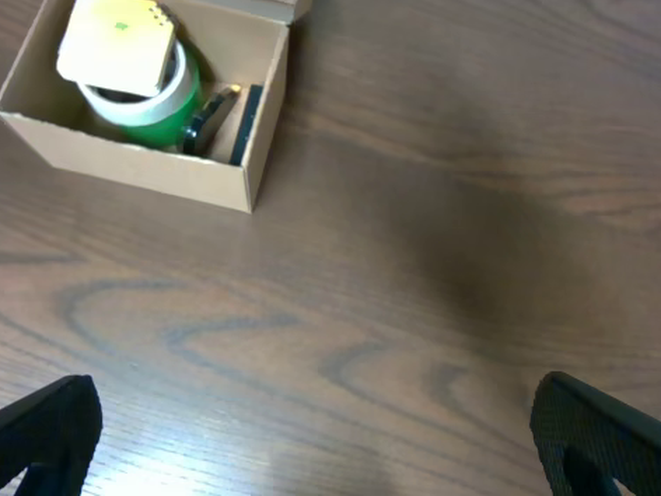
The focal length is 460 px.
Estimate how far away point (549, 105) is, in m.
0.49
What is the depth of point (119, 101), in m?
0.38
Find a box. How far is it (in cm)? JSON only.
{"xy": [231, 21], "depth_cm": 37.8}
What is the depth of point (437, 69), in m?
0.49
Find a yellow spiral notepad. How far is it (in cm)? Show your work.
Position in the image: (114, 55)
Endpoints: (67, 32), (169, 52)
Apparent span = √((169 − 67)² + (52 − 32)²) = 104 px
Actual span ≈ 8.2 cm
Distance = focal length × actual span ÷ apparent span = 460 × 8.2 ÷ 104 = 36.3 cm
